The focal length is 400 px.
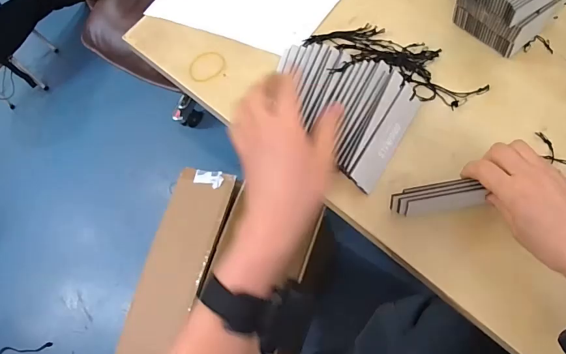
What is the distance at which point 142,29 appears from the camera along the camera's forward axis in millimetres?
578

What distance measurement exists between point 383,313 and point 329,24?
466mm

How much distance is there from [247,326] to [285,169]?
0.128 meters

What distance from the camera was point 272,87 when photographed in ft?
1.155

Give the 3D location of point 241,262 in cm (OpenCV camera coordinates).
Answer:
(-3.3, 6.6, 30.8)

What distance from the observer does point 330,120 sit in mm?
339

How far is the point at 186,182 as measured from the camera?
92.9cm

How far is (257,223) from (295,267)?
50.2 cm

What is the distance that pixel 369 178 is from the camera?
39.6cm

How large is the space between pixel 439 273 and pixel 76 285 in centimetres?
131.9

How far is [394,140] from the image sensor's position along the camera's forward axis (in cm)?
40.7

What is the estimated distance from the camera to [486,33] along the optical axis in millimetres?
430

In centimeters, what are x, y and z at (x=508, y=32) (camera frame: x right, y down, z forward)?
(25.7, -17.7, 39.4)

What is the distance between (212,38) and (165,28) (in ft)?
0.308

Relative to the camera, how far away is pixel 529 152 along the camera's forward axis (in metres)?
0.312

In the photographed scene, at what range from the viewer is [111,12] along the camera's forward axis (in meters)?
1.066

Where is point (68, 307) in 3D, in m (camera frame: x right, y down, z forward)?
(-0.776, 0.438, 1.224)
